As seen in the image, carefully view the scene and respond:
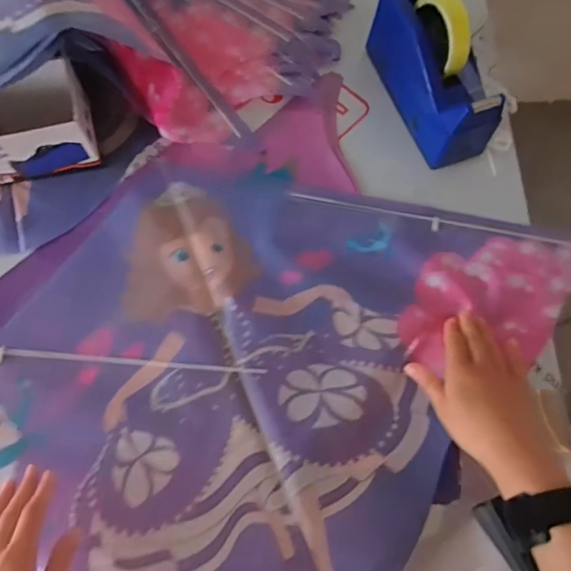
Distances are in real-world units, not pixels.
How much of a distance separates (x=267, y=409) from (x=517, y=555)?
241 mm

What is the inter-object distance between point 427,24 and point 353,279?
11.81 inches

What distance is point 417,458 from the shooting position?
476mm

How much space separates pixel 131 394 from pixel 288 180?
0.31m

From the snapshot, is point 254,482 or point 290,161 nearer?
point 254,482

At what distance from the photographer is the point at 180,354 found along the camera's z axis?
496 mm

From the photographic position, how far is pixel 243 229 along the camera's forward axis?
555mm

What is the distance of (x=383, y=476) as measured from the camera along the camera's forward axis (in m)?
0.47

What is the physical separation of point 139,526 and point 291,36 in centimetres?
58.9

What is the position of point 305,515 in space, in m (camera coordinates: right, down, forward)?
(0.019, 0.219, 0.451)

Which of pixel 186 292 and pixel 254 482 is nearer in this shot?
pixel 254 482

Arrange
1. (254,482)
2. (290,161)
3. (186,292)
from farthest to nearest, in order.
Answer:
(290,161), (186,292), (254,482)

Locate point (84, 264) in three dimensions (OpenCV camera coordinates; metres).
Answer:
(-0.226, -0.024, 0.527)

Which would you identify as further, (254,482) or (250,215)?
(250,215)

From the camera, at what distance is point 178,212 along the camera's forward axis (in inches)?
21.86

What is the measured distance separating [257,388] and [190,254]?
0.552 ft

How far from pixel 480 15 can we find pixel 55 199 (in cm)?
62.7

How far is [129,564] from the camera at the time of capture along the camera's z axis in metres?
0.42

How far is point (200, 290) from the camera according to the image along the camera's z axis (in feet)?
1.71

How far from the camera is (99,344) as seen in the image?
0.50m

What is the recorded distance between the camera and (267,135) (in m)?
0.60

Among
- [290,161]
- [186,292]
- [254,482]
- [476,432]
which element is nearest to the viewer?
[476,432]

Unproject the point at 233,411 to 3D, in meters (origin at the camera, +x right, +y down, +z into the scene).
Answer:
(-0.053, 0.128, 0.479)
